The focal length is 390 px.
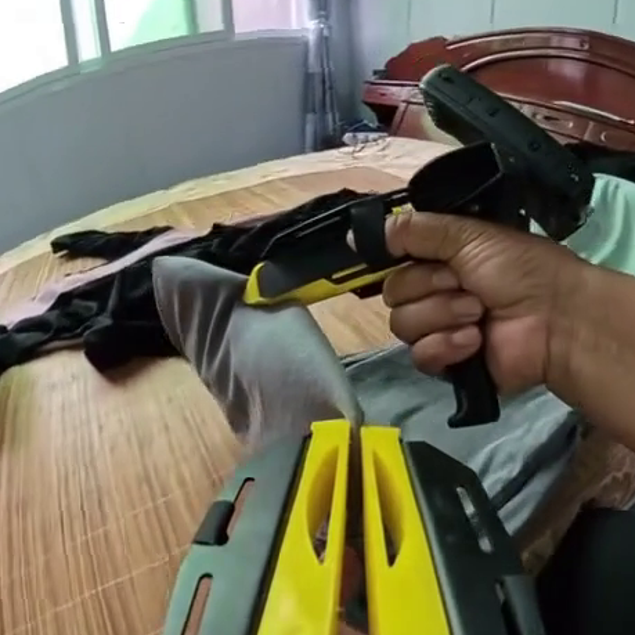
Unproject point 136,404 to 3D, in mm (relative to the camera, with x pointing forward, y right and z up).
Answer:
(590, -296, -126)

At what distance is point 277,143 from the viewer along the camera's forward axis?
108.46 inches

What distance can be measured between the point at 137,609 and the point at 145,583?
0.032 meters

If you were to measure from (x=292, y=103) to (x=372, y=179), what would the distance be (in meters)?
1.480

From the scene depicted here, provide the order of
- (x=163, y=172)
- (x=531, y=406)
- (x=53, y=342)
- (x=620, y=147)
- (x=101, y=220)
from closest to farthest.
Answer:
1. (x=531, y=406)
2. (x=53, y=342)
3. (x=620, y=147)
4. (x=101, y=220)
5. (x=163, y=172)

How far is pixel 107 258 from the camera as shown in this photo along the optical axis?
1149mm

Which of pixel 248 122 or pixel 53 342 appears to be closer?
pixel 53 342

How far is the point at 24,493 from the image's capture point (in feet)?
1.491

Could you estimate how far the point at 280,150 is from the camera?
2.779 meters

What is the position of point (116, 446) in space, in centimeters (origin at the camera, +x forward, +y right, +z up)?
(51.6, -30.1, -17.2)

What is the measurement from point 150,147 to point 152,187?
0.262 m

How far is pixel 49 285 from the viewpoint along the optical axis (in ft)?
3.194

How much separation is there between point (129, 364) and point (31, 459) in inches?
9.63

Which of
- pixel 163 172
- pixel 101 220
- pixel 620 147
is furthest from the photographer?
pixel 163 172

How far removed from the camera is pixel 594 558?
313 millimetres

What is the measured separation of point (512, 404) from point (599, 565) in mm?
232

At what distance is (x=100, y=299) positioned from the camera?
85.3cm

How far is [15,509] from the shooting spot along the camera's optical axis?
430mm

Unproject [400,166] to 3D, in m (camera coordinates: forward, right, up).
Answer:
(1.783, 0.366, 0.716)

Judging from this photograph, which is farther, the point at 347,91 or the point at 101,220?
the point at 347,91

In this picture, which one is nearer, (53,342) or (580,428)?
(580,428)

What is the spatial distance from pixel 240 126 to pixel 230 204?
144.6 cm

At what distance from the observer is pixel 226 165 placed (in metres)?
2.637
